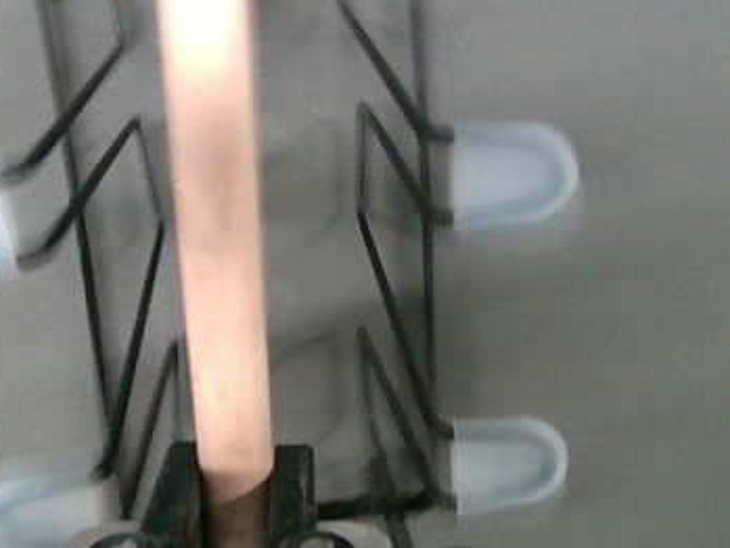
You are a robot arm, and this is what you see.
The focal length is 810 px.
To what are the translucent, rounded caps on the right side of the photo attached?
The bent black wires
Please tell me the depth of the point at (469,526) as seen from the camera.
14.2 inches
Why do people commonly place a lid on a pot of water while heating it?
A lid traps heat and steam, which helps the water come to a boil more quickly.
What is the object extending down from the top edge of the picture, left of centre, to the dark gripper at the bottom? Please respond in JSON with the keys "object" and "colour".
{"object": "flat strip or stick", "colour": "light pinkish tan"}
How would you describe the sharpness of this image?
The image is rather soft and blurry, with few crisp details.
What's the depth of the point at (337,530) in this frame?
13.4 inches
